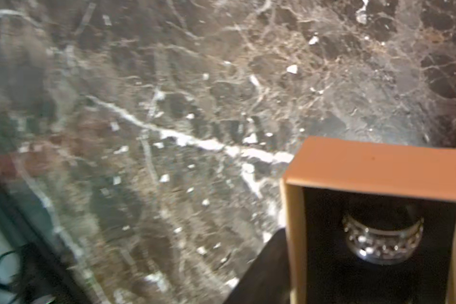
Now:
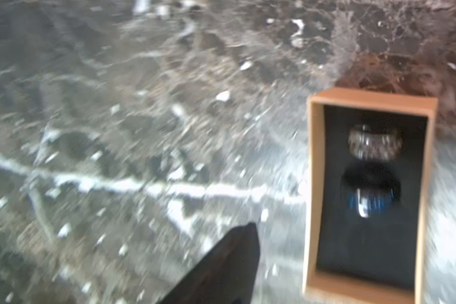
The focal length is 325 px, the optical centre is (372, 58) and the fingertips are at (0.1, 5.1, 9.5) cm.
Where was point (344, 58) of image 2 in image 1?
[406, 35]
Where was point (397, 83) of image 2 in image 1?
out of view
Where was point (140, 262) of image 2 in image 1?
[219, 215]
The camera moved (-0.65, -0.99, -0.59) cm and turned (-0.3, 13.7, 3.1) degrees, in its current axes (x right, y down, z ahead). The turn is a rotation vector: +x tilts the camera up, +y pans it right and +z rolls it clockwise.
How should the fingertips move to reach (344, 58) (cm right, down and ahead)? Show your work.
In image 1: (406, 35)
Lens distortion: small
With the camera's turn undone = (406, 35) rotated by (0.3, -13.7, -3.1) degrees = (327, 33)
Parallax in y = 33 - 58 = -25 px
Pixels from centre = 33 - 58 = -25 px
Depth = (focal length × move down - pixels from centre × move ahead) / parallax = (325 × (-0.99) - (-25) × (-0.59)) / (-25) = (-321.75 - 14.75) / (-25) = -336.5 / (-25) = 13.5 cm
Right of the camera = (x - centre x) × depth / focal length = (344 - 372) × 13.5 / 325 = -1.2 cm
Down from the camera = (y - centre y) × depth / focal length = (58 - 58) × 13.5 / 325 = 0.0 cm
Offset = (right, down, depth) - fingertips = (-1.2, 0.0, 13.5) - (0.1, 5.1, 9.5) = (-1.3, -5.1, 4.0) cm
Between the fingers? no
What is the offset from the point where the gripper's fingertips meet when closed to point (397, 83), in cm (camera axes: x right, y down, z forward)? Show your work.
In image 1: out of view, so can't triangulate
Estimated depth ≈ 14.0 cm
Right of the camera = (x - centre x) × depth / focal length = (397 - 372) × 14.0 / 325 = 1.1 cm
Down from the camera = (y - centre y) × depth / focal length = (83 - 58) × 14.0 / 325 = 1.1 cm
Offset = (right, down, depth) - fingertips = (1.1, 1.1, 14.0) - (0.1, 5.1, 9.5) = (1.0, -4.0, 4.5) cm
Between the fingers? no
